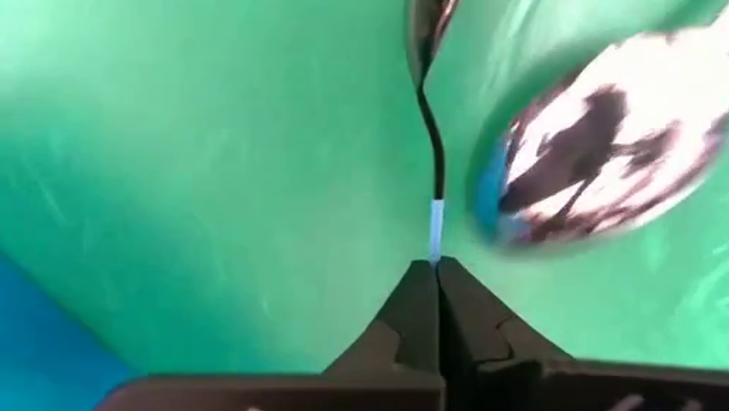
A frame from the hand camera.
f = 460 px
The estimated depth of the thin spoon handle seen at [435, 172] from the camera is 0.120 m.
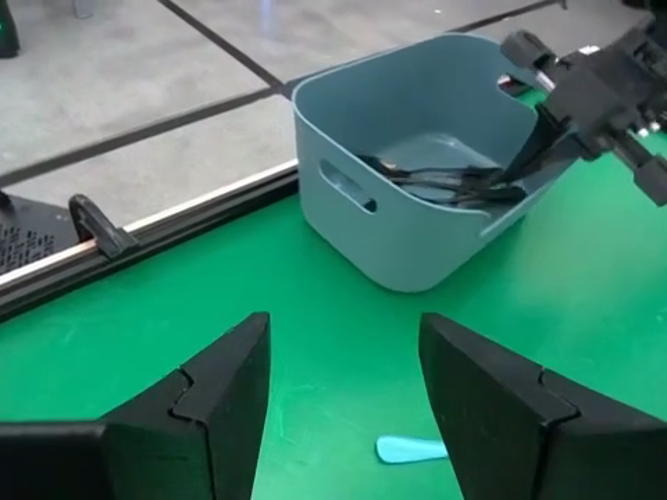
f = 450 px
The estimated depth of the grey-blue bin seen at [413, 228] from the camera is 0.316 m.
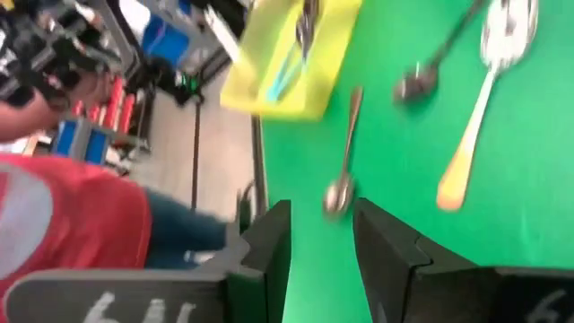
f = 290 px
The estimated depth of the yellow bin seen at [291, 55] from the camera is 0.492 m.
